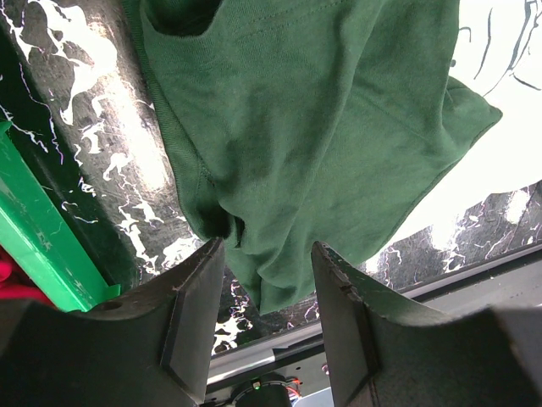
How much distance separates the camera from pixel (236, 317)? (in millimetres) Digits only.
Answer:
310
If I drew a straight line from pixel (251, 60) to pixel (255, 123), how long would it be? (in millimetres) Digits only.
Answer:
34
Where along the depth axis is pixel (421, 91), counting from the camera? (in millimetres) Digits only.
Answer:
191
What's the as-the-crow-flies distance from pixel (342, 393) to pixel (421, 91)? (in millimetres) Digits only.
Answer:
169
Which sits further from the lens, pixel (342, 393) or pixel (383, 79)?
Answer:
pixel (383, 79)
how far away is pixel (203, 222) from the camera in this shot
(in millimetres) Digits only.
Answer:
217
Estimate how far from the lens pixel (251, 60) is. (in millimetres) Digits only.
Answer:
169
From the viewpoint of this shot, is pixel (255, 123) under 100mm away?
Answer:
Nope
